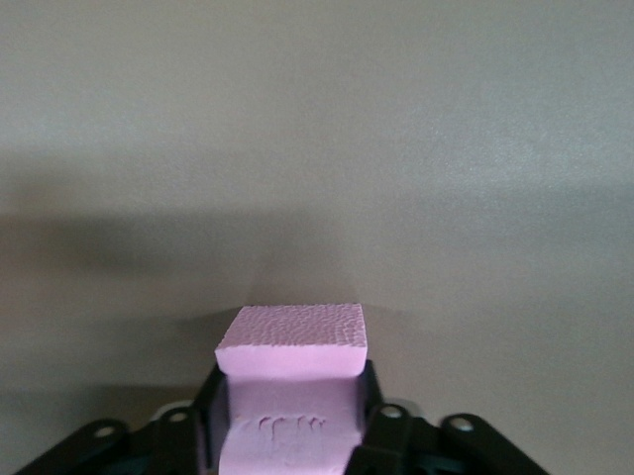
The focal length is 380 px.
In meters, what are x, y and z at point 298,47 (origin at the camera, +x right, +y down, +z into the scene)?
(-0.010, -0.092, 0.184)

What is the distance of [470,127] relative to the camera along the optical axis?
7.25 inches

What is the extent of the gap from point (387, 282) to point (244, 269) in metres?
0.073

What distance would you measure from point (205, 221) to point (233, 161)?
0.109 ft

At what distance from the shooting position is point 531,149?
0.604ft

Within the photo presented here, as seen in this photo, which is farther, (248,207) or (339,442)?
(248,207)

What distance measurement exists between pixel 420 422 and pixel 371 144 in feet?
0.407

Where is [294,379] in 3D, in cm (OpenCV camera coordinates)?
(-0.9, 4.9, 13.4)

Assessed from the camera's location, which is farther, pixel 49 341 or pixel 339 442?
pixel 49 341

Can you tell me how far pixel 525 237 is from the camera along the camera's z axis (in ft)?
0.619

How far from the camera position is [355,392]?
0.134 metres

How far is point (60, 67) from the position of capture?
18.9 centimetres

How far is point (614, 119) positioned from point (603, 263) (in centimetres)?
7.0

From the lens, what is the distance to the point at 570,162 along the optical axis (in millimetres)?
184

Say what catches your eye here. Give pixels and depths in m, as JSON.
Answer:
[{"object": "pale pink block", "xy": [292, 341], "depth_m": 0.137}]

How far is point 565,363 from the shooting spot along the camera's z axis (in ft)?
0.638

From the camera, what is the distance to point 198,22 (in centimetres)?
18.4

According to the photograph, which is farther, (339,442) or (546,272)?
(546,272)
